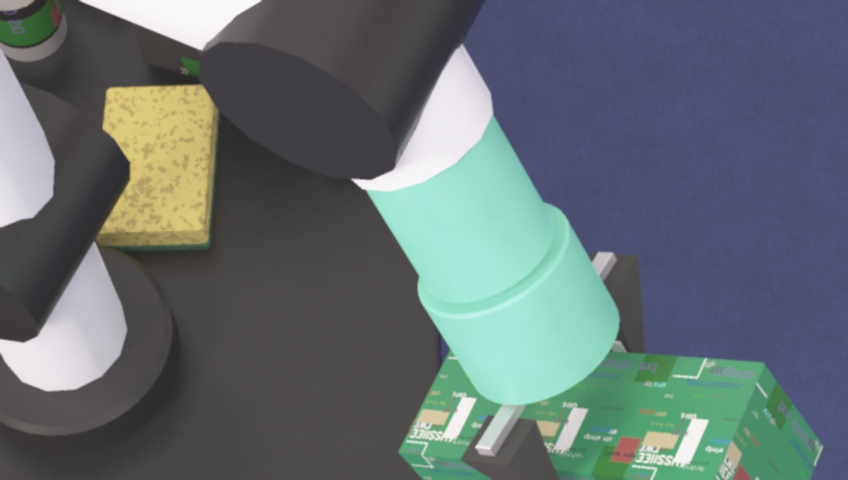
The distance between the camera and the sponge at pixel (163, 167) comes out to 1.56 metres.
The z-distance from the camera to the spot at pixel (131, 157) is 1.57 metres.
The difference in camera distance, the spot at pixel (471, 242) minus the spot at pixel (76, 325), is -0.27 metres.
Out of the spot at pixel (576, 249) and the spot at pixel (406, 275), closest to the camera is the spot at pixel (576, 249).
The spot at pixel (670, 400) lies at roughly 1.23 metres from the camera.
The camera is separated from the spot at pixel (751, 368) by 1.21 metres.
